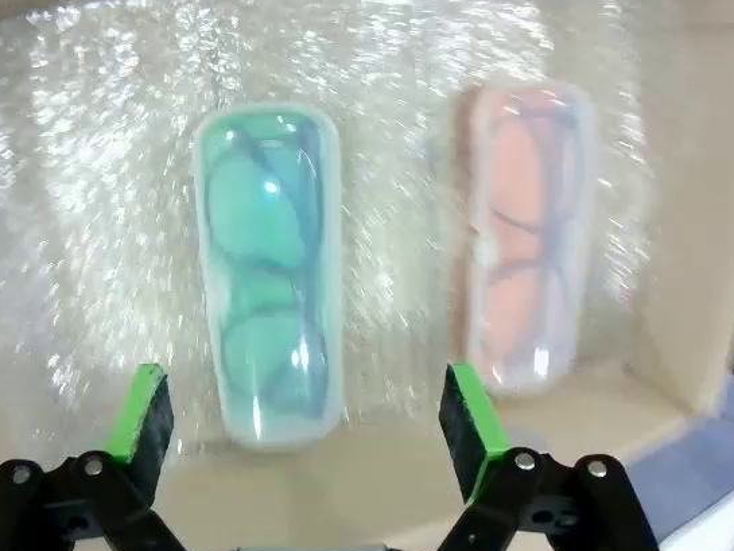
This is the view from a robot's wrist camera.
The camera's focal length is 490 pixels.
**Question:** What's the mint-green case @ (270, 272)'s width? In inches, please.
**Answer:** 2.5in wide.

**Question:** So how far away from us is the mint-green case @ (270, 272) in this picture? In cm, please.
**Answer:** The mint-green case @ (270, 272) sits about 20.1cm away.

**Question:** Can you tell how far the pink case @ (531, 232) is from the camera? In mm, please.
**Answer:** Depth: 218mm.

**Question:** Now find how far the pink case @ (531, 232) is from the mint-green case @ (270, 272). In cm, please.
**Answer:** Close to 12.2cm.

